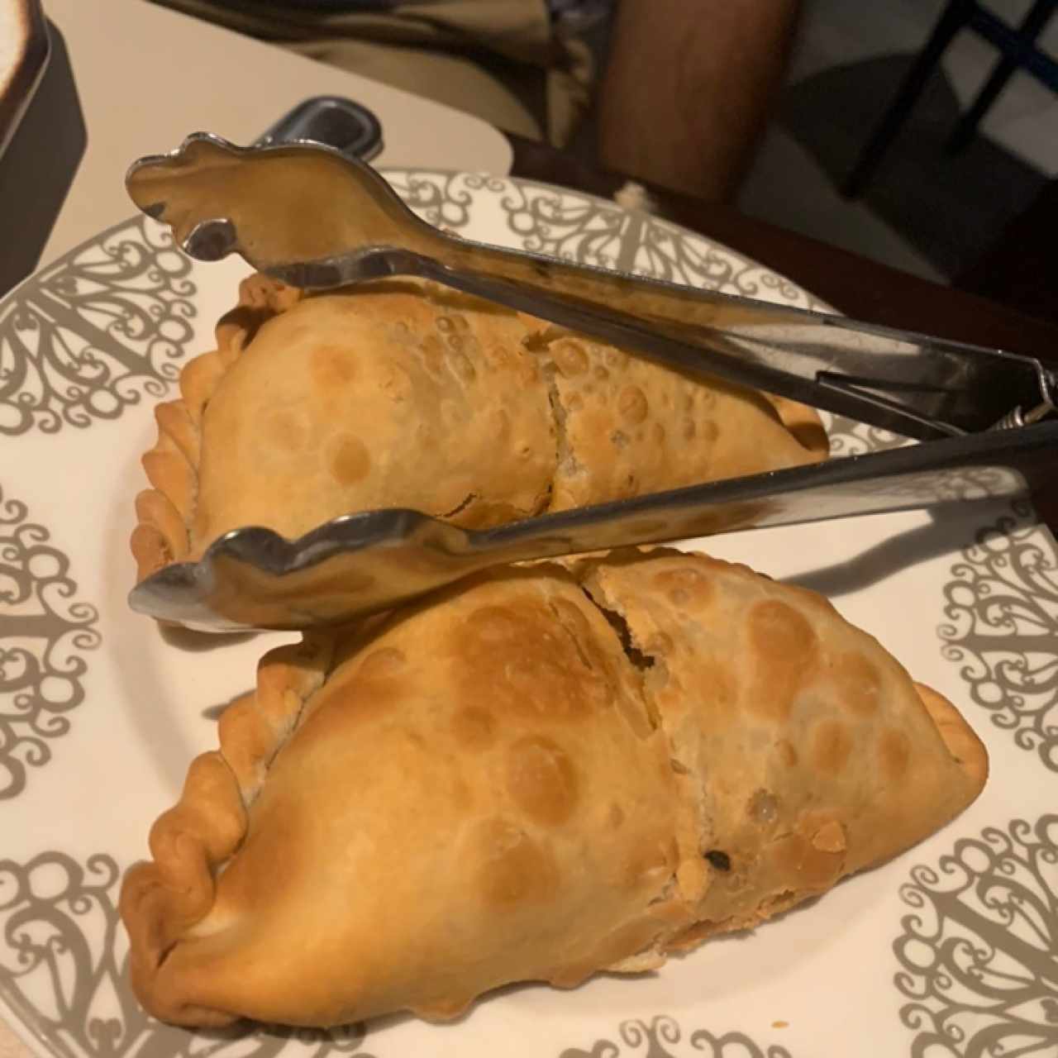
> How long is it, the empanada seen at (533, 792)? Reply in plain English.
About 0.134 m.
> how far apart the tongs arm seen at (746, 340) and the empanada seen at (533, 792)
Reply in plain English.
It comes to 0.106 m.
